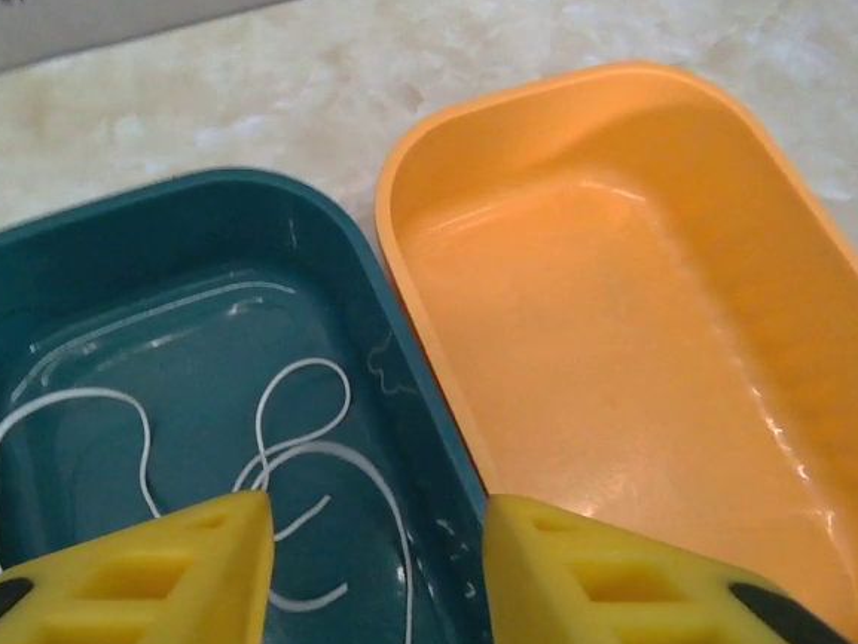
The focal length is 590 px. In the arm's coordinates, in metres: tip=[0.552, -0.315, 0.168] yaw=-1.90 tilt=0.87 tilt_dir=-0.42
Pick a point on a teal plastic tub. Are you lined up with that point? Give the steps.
Teal plastic tub: pixel (131, 207)
Where the gripper would land, going straight down: (336, 544)
Gap right in the image ≈ -0.076 m
Gap up in the image ≈ 0.104 m
Image right, in the arm's axes = (cos(yaw), sin(yaw)) = (cos(-1.90), sin(-1.90)) = (-0.323, -0.946)
Image up, in the arm's axes = (-sin(yaw), cos(yaw)) = (0.946, -0.323)
Move = gap right * image right + gap up * image up = -0.076 * (-0.323, -0.946) + 0.104 * (0.946, -0.323) = (0.123, 0.038) m
Target = tip + move = (0.552, -0.315) + (0.123, 0.038) = (0.675, -0.277) m
Length of the move = sqrt(0.123^2 + 0.038^2) = 0.129 m
Lined up (within 0.02 m)? 0.129 >= 0.02, so no
